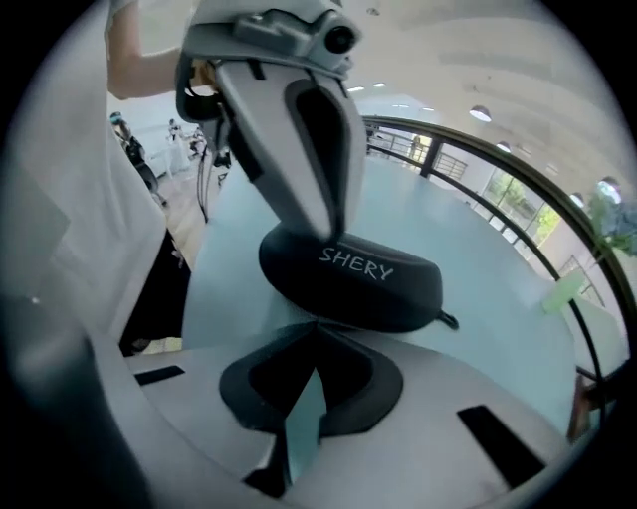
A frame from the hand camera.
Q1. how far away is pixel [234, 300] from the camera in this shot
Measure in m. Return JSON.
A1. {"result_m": 0.120}

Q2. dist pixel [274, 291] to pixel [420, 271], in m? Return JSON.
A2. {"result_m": 0.127}

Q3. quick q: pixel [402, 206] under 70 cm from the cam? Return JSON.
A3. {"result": true}

